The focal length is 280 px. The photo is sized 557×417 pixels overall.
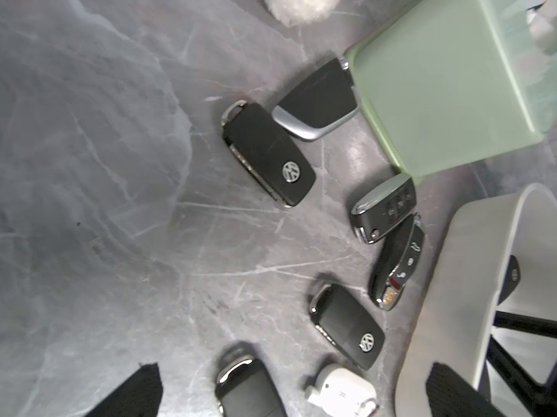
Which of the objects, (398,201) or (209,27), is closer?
(209,27)

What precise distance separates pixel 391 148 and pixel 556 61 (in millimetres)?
117

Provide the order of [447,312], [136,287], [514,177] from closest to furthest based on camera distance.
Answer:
[136,287]
[447,312]
[514,177]

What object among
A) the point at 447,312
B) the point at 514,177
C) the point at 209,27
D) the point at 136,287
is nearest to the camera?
the point at 136,287

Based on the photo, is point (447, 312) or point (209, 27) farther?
point (447, 312)

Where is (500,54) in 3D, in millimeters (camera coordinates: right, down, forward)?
(124, -80, 149)

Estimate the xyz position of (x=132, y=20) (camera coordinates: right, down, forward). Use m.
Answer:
(-0.079, -0.096, 0.164)

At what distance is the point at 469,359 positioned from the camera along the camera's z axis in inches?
6.78

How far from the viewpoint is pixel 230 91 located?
0.184 meters

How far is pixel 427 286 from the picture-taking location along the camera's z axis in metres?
0.250

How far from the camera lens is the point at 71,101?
0.488 ft

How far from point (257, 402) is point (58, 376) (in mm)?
98

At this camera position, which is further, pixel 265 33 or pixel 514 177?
pixel 514 177

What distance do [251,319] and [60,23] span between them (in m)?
0.179

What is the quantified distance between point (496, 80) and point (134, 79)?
8.11 inches

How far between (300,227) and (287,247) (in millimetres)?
17

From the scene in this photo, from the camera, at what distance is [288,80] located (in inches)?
8.02

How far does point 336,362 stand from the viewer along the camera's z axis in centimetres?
20.0

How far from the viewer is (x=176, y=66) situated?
172mm

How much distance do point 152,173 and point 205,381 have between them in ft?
0.378

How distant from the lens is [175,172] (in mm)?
166

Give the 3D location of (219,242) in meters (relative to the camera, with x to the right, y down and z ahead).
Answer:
(-0.035, 0.020, 0.172)

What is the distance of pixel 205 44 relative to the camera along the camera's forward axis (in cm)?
18.0
